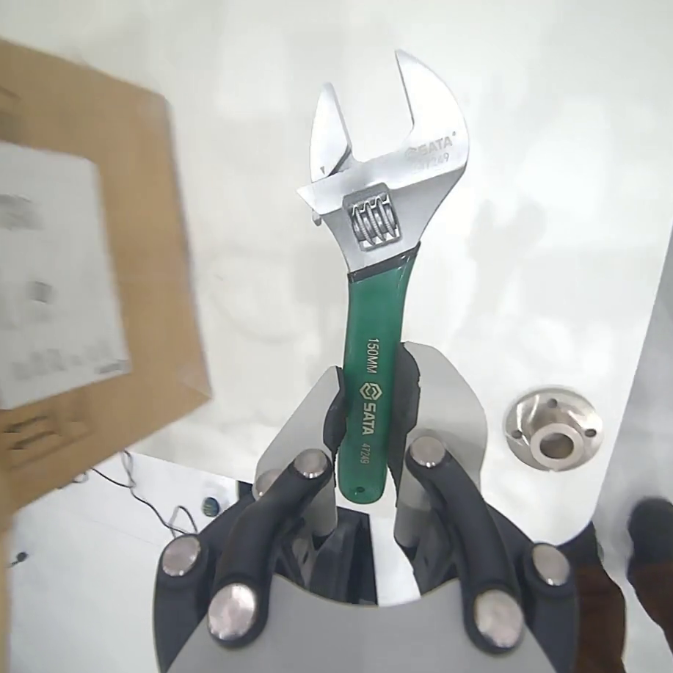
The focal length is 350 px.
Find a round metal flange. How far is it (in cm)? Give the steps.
Location: (552, 439)
Edge pixels: (503, 429), (602, 429)
Size in the image = 602 - 503 = 99 px
Physical size ≈ 5.9 cm
Depth = focal length * physical size / size in the image = 350 * 5.9 / 99 = 20.9 cm
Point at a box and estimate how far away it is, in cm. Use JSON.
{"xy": [28, 291], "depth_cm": 17.2}
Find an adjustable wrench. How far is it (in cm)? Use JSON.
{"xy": [377, 241], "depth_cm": 10.3}
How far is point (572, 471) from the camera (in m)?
0.23
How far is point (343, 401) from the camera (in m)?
0.11
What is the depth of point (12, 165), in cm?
15.7
